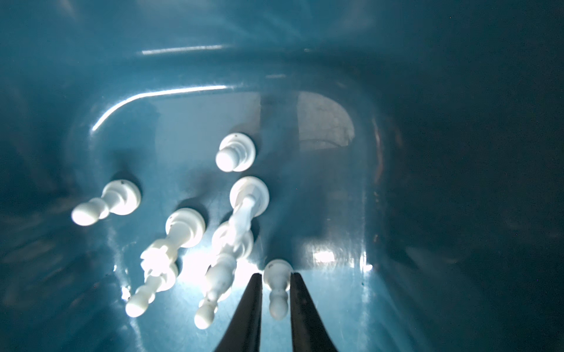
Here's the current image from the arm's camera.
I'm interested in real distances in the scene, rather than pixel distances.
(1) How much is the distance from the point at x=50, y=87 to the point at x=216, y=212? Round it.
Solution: 3 inches
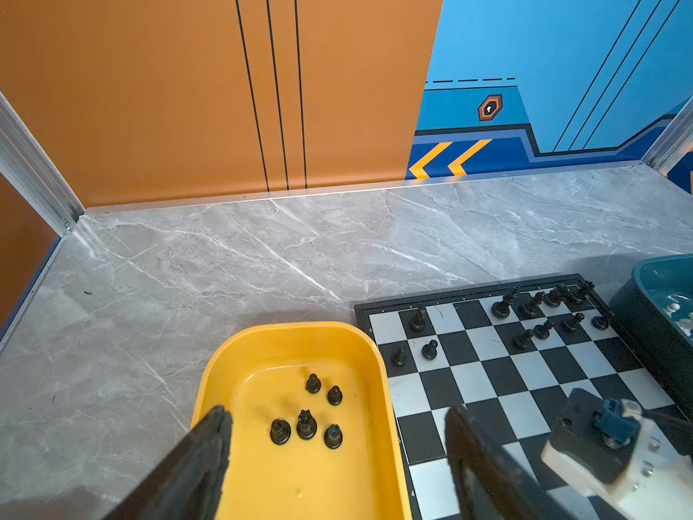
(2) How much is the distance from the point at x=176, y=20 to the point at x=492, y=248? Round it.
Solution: 21 inches
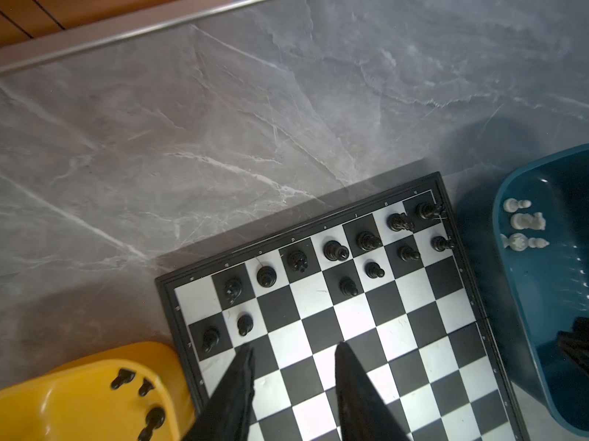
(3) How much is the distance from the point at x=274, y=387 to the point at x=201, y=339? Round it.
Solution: 3 inches
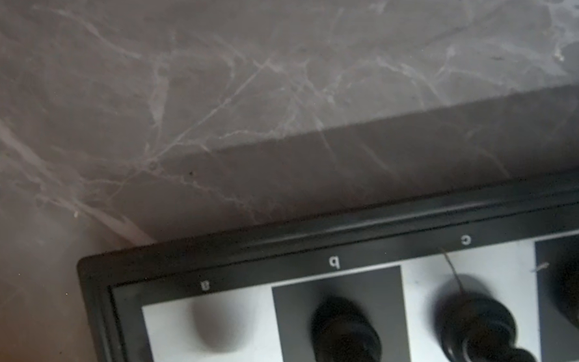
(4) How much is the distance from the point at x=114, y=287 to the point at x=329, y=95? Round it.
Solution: 3 inches
